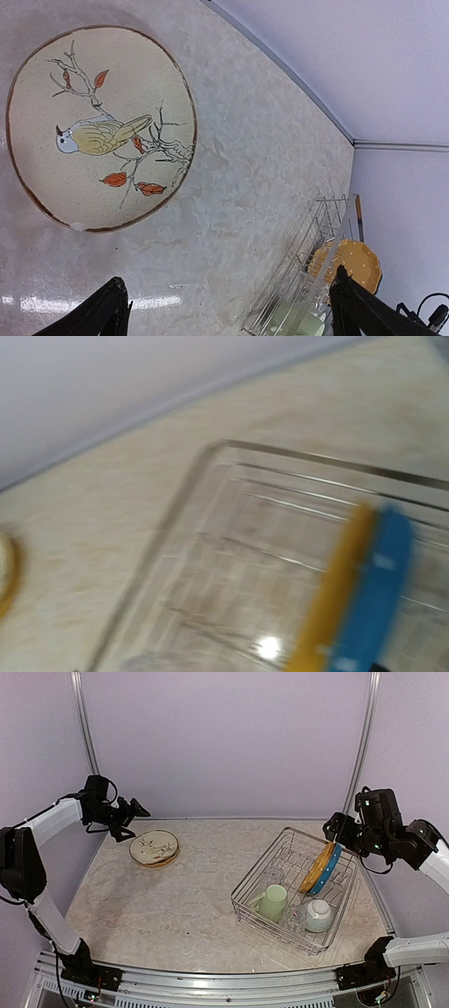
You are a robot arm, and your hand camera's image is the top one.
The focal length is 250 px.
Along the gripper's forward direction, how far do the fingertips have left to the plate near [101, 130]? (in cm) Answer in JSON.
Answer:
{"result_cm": 14.6}
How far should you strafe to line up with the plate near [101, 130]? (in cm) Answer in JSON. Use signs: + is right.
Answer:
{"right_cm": -11.8}
